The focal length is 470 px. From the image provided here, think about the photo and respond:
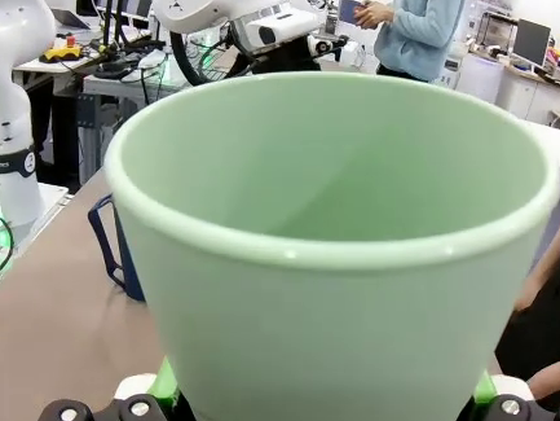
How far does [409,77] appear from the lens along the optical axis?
1.99 meters

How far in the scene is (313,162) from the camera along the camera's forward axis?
0.12 metres

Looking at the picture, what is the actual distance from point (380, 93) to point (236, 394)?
0.252 feet

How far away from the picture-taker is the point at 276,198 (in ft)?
0.41

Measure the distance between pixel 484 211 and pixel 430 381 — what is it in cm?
4.5

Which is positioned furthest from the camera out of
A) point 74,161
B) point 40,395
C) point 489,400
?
point 74,161

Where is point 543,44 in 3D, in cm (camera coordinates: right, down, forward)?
(217.3, -138.3, 327.1)

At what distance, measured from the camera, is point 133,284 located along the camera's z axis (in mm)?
496

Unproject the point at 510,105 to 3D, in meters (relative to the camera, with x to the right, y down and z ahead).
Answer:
(1.991, -0.912, 3.642)

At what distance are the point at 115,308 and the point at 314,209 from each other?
16.85 inches

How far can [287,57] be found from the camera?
0.59 m

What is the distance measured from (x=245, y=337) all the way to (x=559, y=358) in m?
0.51

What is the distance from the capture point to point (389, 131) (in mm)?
113

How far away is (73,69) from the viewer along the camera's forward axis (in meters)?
1.71

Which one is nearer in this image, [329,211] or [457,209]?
[457,209]

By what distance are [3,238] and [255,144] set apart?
0.81 meters

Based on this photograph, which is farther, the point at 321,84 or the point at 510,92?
the point at 510,92

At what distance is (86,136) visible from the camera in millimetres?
1931

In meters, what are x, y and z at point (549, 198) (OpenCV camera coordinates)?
(0.040, -0.002, 0.061)

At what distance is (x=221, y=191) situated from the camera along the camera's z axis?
0.12m

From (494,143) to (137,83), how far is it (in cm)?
179.0

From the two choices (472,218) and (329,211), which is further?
(329,211)

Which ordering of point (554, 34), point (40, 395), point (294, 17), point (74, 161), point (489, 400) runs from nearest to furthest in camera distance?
point (489, 400), point (40, 395), point (294, 17), point (74, 161), point (554, 34)
